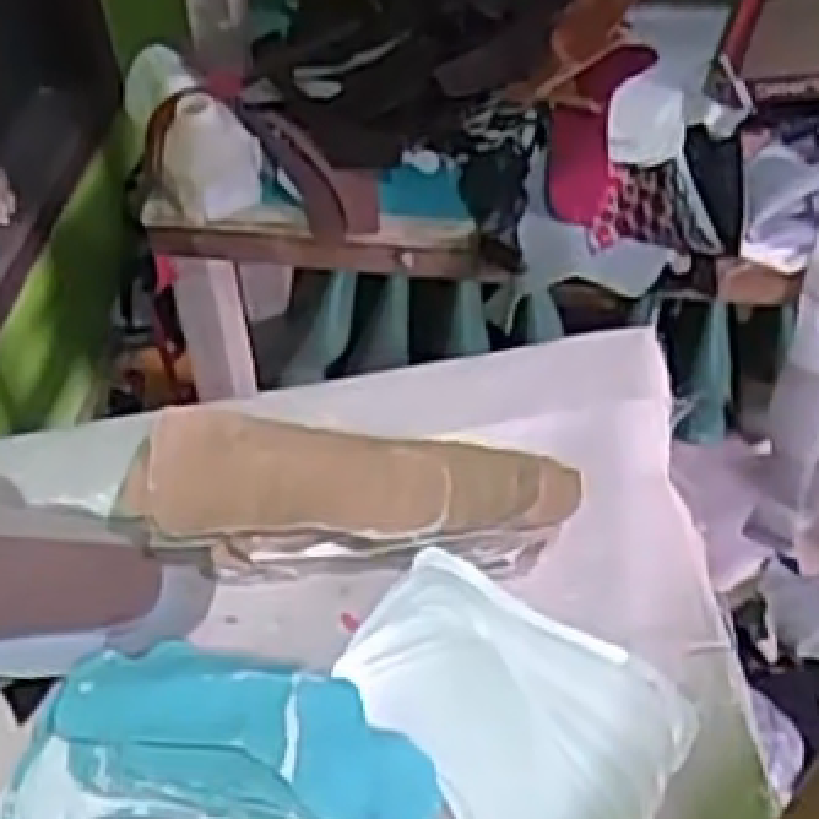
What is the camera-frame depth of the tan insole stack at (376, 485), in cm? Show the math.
Edge pixels: (126, 470), (556, 534)
Actual size across the line of sight ≈ 23.8 cm
Size in the image = √((556 − 126)² + (534 − 470)²) = 435 px
Focal length ≈ 1540 px
Distance from the camera = focal length × actual size / size in the image = 1540 × 23.8 / 435 = 84.3 cm
